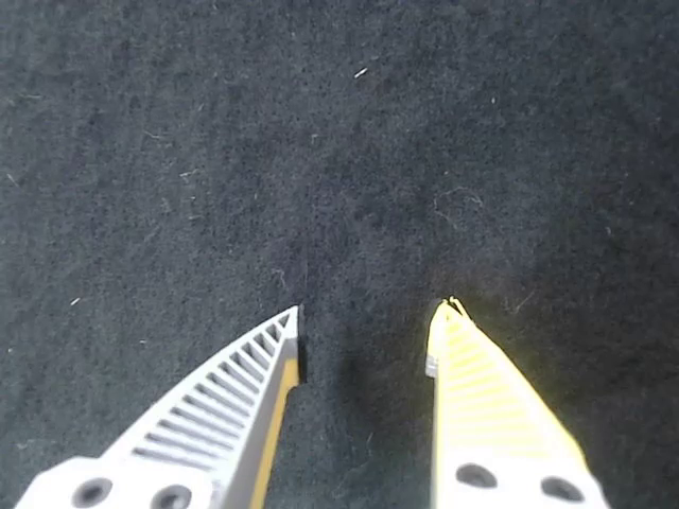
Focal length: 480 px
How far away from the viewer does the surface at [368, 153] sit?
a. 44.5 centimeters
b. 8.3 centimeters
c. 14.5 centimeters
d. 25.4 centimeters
c.
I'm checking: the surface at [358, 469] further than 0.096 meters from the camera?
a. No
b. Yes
b.
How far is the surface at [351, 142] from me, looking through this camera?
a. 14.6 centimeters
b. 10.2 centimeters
a.
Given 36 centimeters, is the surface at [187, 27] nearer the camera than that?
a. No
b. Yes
b.
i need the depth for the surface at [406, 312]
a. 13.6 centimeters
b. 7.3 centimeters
a.
